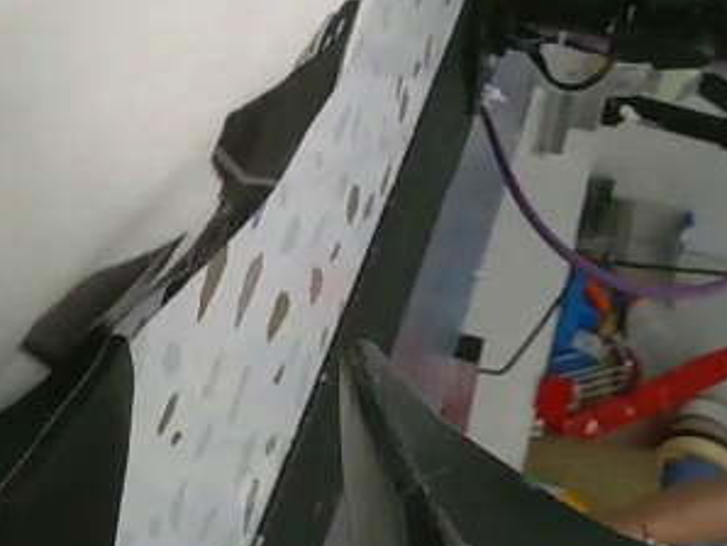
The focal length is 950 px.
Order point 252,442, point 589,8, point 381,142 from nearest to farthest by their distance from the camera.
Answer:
1. point 252,442
2. point 381,142
3. point 589,8

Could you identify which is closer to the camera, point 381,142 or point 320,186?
point 320,186

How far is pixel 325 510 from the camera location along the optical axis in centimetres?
41.9

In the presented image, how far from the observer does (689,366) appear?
2.857 metres

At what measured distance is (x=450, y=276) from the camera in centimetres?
67.3

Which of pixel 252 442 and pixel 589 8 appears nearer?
pixel 252 442

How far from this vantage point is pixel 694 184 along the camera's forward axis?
2868mm

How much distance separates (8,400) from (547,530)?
7.7 cm

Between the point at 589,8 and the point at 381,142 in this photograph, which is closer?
the point at 381,142

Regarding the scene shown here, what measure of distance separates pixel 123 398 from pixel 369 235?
26.1 centimetres

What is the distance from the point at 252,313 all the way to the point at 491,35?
329 mm

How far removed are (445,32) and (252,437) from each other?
24.0 centimetres

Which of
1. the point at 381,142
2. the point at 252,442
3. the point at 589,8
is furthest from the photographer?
the point at 589,8

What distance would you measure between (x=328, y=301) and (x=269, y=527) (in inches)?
3.20

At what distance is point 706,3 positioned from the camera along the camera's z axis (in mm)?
515

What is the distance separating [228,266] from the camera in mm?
225

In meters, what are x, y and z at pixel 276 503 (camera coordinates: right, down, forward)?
(-0.031, 0.080, 0.337)

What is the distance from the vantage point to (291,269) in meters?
0.285

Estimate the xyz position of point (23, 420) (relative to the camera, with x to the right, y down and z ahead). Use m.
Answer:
(-0.038, 0.016, 0.104)

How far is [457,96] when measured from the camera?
0.525 m

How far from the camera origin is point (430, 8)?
0.398 metres

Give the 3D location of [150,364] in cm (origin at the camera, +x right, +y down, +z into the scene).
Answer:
(-4.4, 1.8, 19.3)

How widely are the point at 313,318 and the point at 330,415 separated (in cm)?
6.5
